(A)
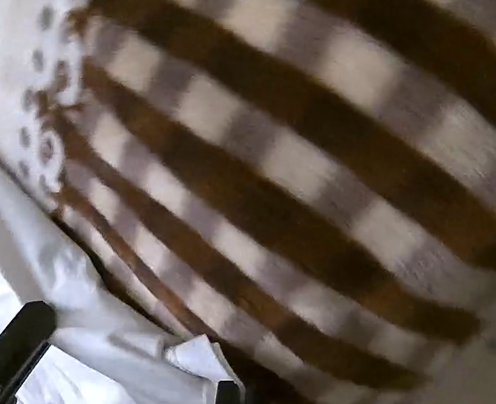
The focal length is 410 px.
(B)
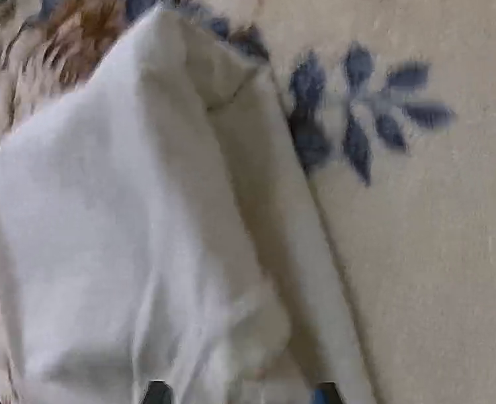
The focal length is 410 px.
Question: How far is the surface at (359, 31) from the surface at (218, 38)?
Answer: 71 millimeters

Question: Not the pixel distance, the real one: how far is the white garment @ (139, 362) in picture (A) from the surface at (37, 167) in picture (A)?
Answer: 109 millimeters

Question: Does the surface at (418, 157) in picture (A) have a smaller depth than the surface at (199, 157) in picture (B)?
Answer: Yes

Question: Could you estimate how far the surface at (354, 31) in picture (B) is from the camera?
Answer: 159 millimeters

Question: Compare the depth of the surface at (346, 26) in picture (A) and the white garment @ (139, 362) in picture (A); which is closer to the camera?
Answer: The surface at (346, 26) in picture (A)

